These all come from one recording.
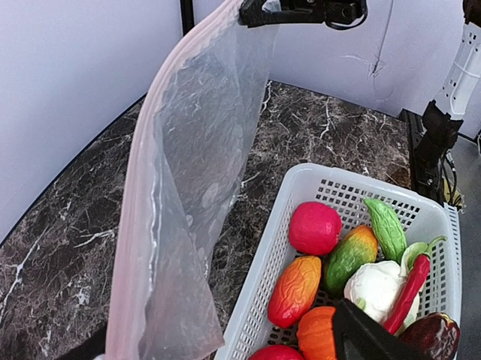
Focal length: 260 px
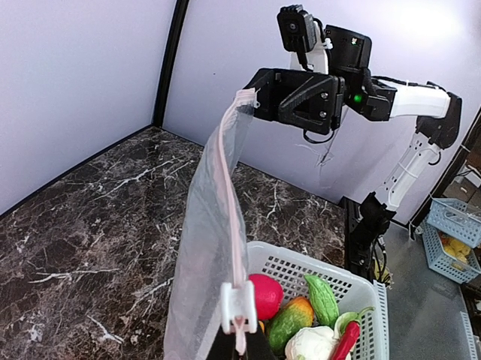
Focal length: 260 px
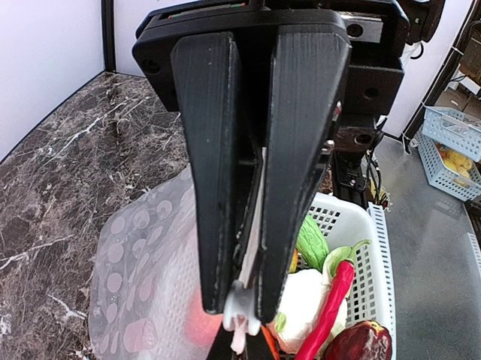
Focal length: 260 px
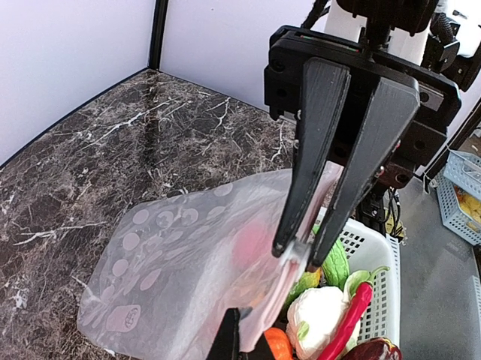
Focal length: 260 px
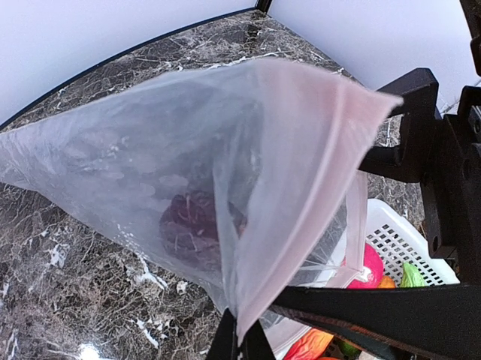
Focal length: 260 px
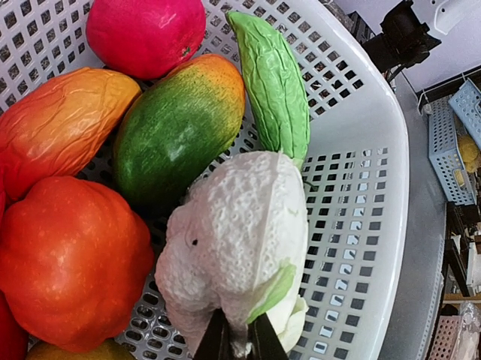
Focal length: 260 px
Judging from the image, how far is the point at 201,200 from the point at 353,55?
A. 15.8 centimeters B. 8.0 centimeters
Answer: A
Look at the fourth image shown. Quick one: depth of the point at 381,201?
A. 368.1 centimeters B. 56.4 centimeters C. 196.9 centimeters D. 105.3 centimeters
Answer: B
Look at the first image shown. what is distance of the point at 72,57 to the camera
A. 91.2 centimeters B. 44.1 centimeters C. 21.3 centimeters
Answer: B
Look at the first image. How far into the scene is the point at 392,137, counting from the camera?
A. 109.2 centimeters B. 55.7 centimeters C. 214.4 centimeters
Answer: B
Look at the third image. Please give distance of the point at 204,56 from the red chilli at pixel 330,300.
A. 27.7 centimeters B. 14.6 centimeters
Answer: A
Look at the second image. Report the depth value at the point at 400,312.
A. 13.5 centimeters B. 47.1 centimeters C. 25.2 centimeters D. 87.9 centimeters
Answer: B
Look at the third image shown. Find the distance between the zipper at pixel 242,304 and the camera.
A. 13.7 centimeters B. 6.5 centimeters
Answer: B
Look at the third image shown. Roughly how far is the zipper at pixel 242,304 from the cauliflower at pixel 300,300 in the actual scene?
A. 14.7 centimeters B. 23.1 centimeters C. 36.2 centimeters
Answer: B
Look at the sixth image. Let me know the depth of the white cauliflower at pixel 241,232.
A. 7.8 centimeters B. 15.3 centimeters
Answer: A
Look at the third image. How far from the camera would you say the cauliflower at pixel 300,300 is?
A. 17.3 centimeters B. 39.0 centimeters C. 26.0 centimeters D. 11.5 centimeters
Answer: C
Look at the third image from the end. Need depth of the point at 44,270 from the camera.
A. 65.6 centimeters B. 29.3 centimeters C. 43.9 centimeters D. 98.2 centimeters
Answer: B
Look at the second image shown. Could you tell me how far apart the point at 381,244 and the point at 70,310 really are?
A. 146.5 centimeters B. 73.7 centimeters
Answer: B
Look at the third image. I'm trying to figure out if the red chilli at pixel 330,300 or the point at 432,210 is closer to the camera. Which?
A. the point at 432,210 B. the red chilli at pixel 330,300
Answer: B
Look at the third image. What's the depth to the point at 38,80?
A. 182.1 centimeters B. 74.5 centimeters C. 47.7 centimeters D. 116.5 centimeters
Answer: C
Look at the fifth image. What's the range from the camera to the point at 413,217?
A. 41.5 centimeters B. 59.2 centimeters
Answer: A
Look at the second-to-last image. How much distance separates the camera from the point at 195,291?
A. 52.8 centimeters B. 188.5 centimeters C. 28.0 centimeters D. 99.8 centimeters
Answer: C
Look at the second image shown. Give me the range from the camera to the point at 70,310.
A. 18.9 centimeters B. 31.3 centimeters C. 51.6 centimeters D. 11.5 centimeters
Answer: B
